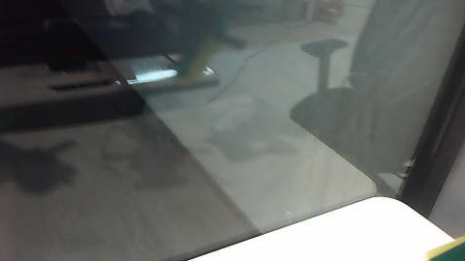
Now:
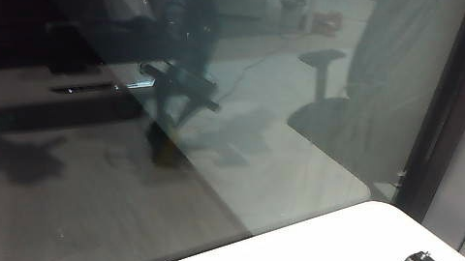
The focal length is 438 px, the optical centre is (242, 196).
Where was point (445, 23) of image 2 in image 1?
[449, 11]
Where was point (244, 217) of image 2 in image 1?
[252, 216]
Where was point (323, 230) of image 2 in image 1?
[331, 225]
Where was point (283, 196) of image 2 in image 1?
[289, 192]
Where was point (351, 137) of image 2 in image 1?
[357, 130]
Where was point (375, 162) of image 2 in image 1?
[381, 155]
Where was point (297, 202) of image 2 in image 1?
[304, 198]
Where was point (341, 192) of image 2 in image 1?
[348, 187]
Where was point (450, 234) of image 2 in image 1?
[459, 226]
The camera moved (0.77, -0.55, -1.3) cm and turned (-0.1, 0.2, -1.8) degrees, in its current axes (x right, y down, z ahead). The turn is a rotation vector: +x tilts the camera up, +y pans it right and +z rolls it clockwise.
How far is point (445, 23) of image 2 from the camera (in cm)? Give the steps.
In image 1: (449, 11)
Lens distortion: small
Without the rotation = (449, 11) rotated by (0.1, -0.2, 1.8) degrees = (453, 17)
Parallax in x = 453 − 445 = 8 px, too small to triangulate
Depth ≈ 73.3 cm
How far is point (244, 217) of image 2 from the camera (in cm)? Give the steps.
In image 1: (252, 216)
Lens distortion: small
Without the rotation = (252, 216) rotated by (0.1, -0.2, 1.8) degrees = (250, 216)
Parallax in x = 250 − 244 = 6 px, too small to triangulate
Depth ≈ 70.8 cm
